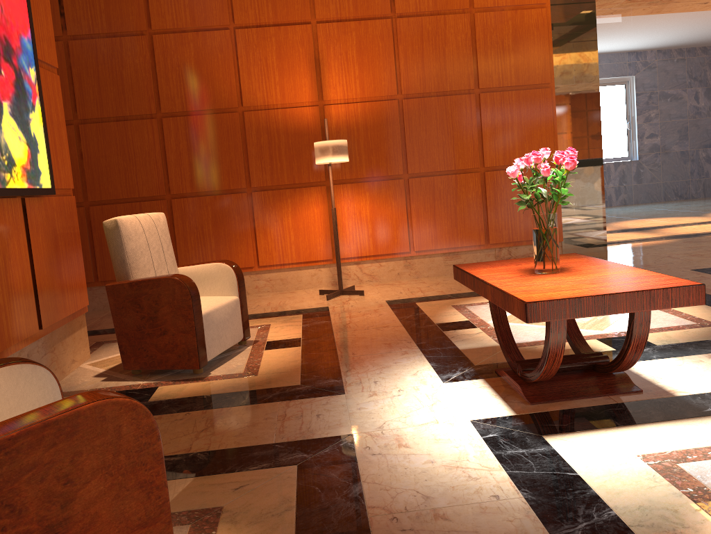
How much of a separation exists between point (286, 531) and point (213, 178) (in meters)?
4.69

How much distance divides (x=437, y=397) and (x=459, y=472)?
76 centimetres

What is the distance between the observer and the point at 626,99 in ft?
46.7

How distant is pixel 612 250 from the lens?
23.7ft

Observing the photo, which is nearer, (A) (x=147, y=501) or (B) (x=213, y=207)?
(A) (x=147, y=501)

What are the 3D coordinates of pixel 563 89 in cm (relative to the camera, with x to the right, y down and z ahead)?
(216, -159, 640)

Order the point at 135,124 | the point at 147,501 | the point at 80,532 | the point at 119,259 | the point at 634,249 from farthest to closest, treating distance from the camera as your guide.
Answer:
the point at 634,249 → the point at 135,124 → the point at 119,259 → the point at 147,501 → the point at 80,532

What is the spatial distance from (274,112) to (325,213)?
3.70 ft

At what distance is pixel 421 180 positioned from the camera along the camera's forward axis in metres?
6.32

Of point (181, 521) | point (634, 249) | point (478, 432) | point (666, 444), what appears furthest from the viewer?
point (634, 249)

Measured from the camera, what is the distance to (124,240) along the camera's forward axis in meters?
3.75

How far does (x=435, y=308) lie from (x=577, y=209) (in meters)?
2.51

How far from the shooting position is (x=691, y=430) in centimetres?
234

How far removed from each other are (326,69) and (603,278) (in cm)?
417

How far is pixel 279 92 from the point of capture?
6130 mm

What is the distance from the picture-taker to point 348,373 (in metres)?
3.41

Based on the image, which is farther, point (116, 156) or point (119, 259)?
point (116, 156)

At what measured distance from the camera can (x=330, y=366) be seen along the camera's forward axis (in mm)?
3583

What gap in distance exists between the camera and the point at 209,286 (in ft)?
13.8

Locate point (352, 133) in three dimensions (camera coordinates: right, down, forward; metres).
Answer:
(-0.03, -1.10, 6.22)

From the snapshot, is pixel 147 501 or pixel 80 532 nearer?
pixel 80 532

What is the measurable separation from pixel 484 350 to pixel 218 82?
12.8 ft

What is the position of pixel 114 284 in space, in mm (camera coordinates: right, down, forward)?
(-1437, 248, 3665)
